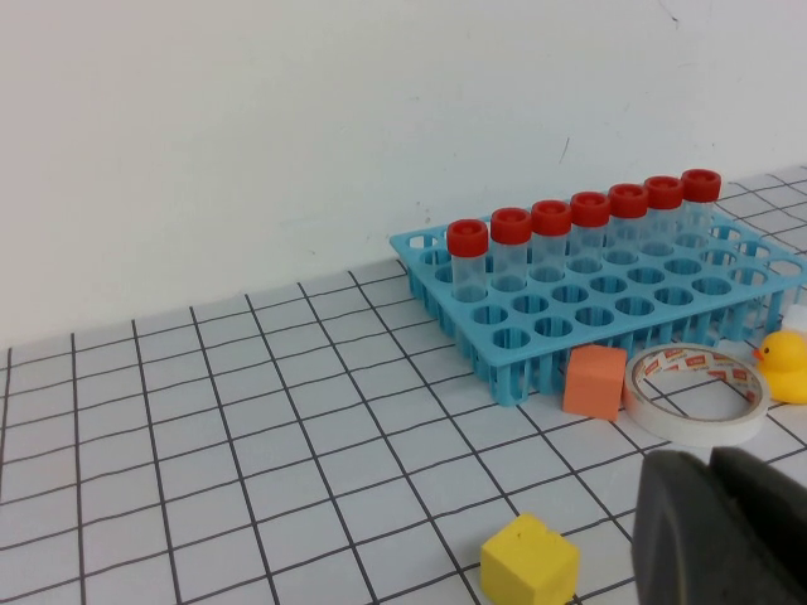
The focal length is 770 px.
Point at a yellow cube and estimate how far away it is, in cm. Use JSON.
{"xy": [531, 566], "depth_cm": 36.1}
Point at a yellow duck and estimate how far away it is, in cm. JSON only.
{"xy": [783, 352], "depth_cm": 50.8}
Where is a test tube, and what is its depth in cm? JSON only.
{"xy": [467, 233], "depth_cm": 54.1}
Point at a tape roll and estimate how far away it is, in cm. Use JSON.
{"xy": [679, 429], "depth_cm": 48.0}
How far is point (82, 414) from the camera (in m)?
0.519
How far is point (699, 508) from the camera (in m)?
0.092
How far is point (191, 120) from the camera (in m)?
0.567
